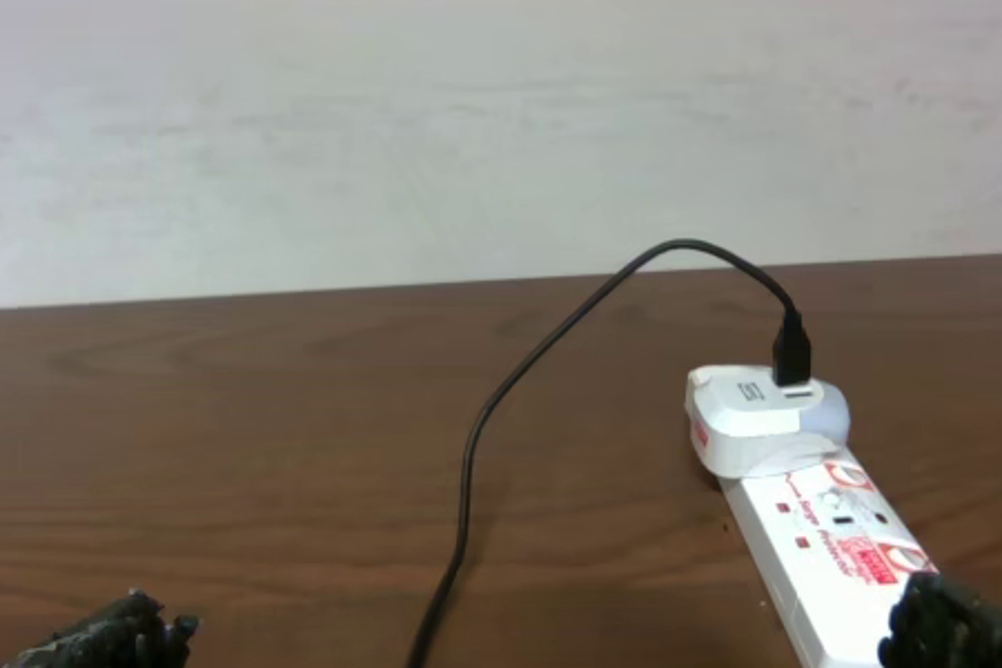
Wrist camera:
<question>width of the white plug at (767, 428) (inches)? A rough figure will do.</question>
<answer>approx. 2 inches</answer>
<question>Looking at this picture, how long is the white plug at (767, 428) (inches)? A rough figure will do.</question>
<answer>approx. 3 inches</answer>
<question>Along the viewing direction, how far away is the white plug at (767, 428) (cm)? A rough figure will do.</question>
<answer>approx. 33 centimeters</answer>
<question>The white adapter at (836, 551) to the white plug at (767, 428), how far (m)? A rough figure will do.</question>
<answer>approx. 0.06 meters</answer>
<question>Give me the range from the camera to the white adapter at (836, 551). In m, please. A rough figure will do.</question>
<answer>approx. 0.29 meters</answer>
